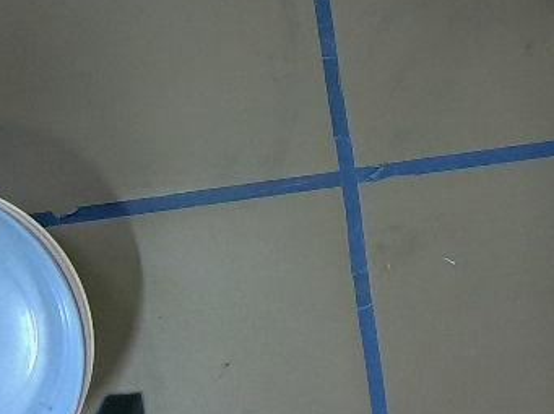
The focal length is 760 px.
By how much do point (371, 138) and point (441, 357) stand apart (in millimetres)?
146

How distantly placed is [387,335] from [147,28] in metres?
0.247

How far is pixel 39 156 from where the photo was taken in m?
0.488

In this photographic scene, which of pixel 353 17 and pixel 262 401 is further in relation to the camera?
pixel 262 401

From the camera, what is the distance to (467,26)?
0.461m

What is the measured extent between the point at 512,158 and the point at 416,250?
8.4 centimetres

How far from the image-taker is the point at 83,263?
0.495 meters

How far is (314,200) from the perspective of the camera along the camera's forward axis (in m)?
0.480

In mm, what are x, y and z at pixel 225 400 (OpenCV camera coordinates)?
(-33, 123, 500)

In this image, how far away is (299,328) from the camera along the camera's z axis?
0.490 meters

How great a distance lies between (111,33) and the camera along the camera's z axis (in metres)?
0.475

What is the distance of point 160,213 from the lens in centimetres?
48.7

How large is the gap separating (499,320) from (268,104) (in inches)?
7.87

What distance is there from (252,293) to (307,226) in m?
0.055

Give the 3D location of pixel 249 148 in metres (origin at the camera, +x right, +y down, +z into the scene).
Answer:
(-0.017, -0.037, 0.479)

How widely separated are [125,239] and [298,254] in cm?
11.0

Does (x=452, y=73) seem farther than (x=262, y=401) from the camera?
No

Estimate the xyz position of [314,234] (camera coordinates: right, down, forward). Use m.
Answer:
(0.024, 0.017, 0.482)

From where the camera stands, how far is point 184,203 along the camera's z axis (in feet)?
1.594

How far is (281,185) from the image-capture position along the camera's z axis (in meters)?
0.480
